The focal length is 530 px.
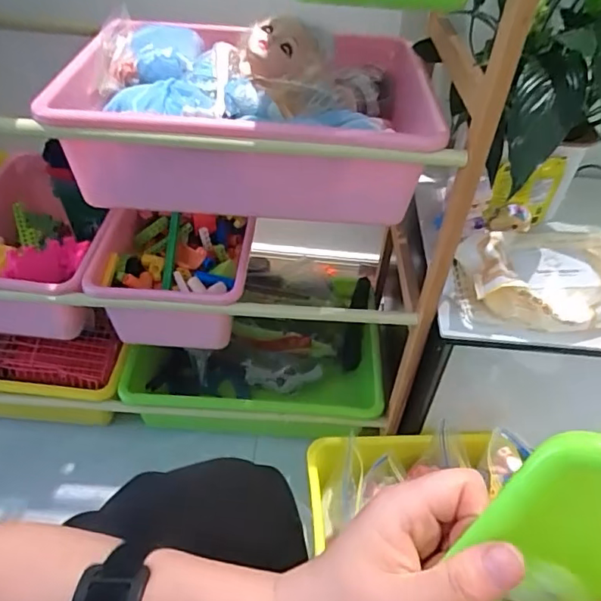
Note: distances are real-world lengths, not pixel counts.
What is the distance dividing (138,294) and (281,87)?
290 millimetres

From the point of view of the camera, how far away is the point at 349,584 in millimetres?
233

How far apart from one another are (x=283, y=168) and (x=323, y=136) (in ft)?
0.17

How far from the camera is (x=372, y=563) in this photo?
0.23 meters

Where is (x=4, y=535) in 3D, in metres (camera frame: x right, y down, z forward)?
(-0.165, 0.131, 0.303)

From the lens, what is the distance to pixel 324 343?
3.021 feet

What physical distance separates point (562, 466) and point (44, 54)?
0.87 meters

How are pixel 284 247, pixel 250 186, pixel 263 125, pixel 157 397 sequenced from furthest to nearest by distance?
1. pixel 284 247
2. pixel 157 397
3. pixel 250 186
4. pixel 263 125

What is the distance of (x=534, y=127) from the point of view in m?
0.49

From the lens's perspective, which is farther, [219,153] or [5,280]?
[5,280]

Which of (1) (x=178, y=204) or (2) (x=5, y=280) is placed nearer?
(1) (x=178, y=204)

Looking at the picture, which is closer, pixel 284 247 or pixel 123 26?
pixel 123 26

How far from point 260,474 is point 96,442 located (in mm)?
573

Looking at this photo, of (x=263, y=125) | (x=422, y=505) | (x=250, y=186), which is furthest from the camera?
(x=250, y=186)

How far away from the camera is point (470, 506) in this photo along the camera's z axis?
9.35 inches

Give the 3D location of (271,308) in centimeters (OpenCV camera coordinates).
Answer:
(-3.5, 0.9, 63.1)

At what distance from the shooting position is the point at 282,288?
89.8 cm

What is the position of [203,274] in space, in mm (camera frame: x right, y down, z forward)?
(-128, -35, 702)

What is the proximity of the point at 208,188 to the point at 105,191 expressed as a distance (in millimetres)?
105

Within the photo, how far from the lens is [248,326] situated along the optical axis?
0.91 m

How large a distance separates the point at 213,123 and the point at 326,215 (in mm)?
146

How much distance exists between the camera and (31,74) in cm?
81.0

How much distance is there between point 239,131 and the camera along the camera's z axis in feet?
1.54
